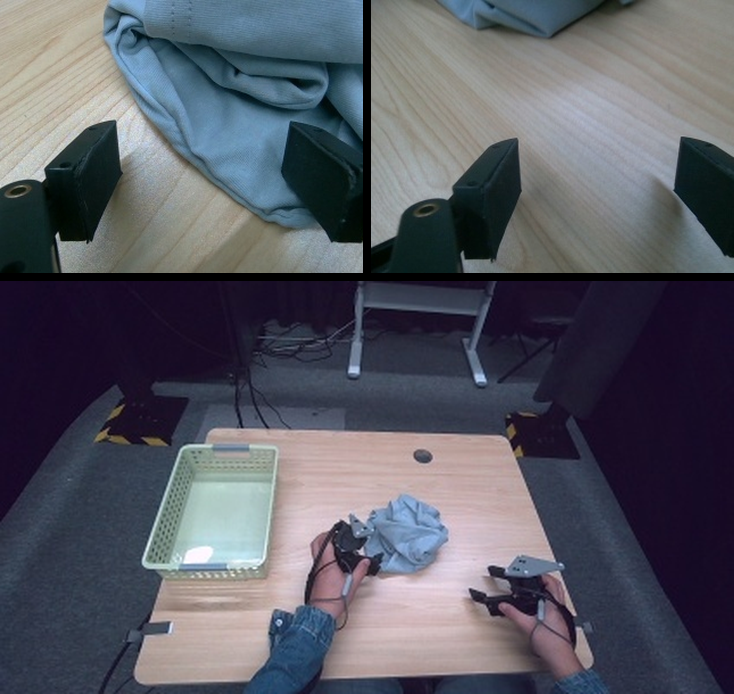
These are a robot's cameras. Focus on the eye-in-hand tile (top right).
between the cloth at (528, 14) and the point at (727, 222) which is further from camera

the cloth at (528, 14)

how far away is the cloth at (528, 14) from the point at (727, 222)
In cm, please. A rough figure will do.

14 cm

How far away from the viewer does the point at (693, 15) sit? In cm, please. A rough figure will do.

16 cm

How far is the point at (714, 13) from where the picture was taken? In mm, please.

163 mm

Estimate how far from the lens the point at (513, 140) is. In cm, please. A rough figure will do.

9 cm

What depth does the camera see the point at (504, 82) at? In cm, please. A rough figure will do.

14 cm

